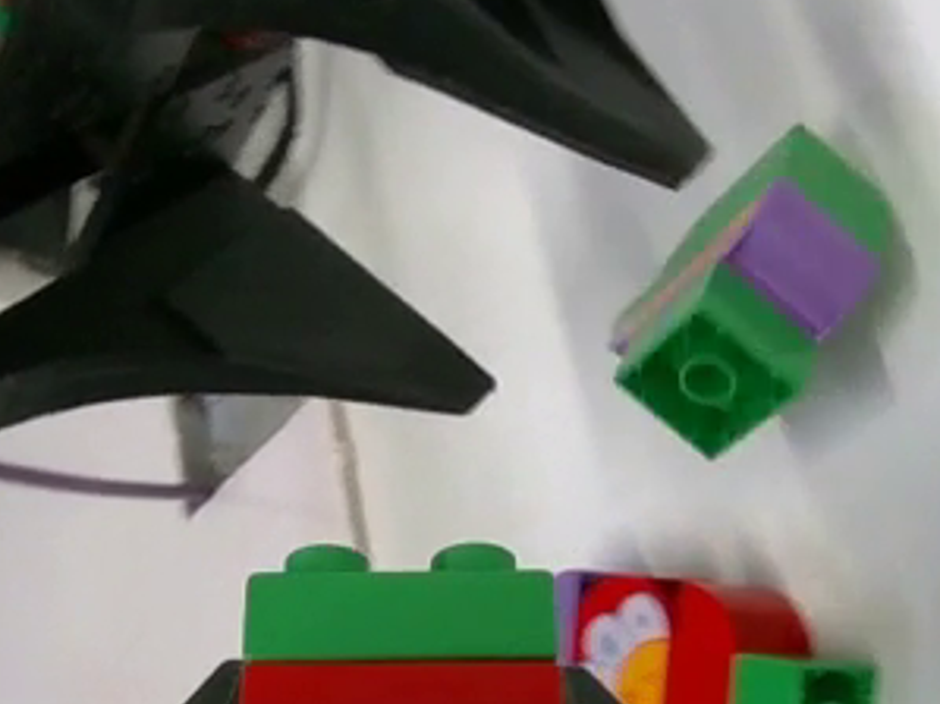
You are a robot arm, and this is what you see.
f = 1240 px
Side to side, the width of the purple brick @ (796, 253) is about 3.2 cm.
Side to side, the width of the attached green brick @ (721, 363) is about 3.7 cm.
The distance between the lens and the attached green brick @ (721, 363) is 28.7 cm.
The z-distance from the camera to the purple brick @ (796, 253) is 28.6 cm.
